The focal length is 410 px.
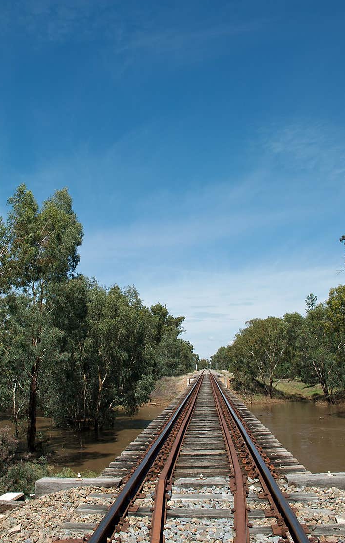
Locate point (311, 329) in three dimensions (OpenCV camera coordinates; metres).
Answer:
(13.00, 5.43, 38.81)

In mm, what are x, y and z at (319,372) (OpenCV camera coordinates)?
(13081, 9014, 37082)

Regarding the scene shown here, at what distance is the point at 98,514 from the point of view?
4893 mm

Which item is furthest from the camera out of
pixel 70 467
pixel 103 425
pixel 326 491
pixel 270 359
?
pixel 270 359

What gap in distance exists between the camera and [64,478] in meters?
6.24

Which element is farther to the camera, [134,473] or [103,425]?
[103,425]

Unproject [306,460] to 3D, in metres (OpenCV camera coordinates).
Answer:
(4.53, 6.45, 14.23)

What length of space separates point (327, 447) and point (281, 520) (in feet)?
46.7

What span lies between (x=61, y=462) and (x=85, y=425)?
6468 mm

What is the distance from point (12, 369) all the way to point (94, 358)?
5.17 m

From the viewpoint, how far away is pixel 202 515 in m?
4.82

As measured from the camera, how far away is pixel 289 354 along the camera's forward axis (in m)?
41.1

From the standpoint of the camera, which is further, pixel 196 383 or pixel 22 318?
pixel 196 383

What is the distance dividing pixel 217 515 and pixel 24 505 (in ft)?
8.88

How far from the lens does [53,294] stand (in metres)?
17.9

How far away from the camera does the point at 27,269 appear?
15994 mm

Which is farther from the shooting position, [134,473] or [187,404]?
[187,404]

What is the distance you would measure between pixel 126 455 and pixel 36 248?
1018 cm

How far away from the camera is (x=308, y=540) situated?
3875 mm

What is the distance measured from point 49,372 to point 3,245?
747 cm

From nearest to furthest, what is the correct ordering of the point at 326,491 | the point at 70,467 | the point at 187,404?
the point at 326,491
the point at 70,467
the point at 187,404

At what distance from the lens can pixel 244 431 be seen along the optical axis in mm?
10187

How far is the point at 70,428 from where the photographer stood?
2240 cm
